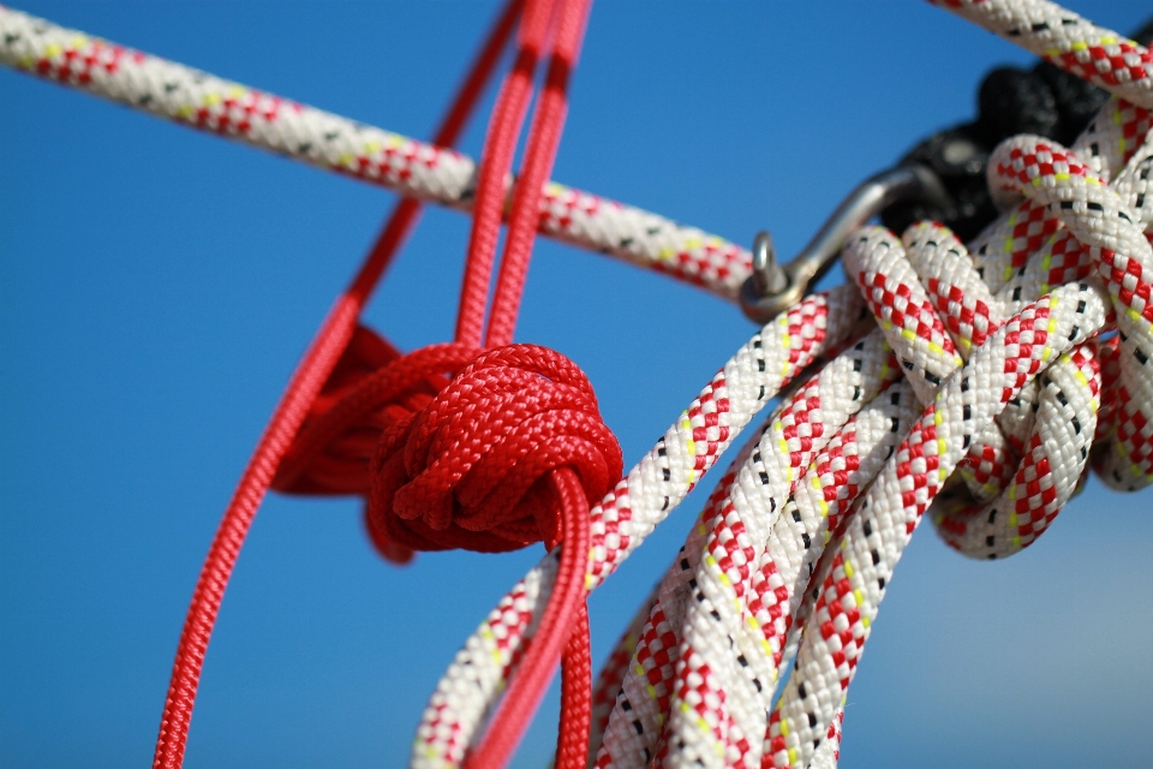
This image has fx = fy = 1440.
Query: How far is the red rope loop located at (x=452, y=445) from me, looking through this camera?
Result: 25.9 cm
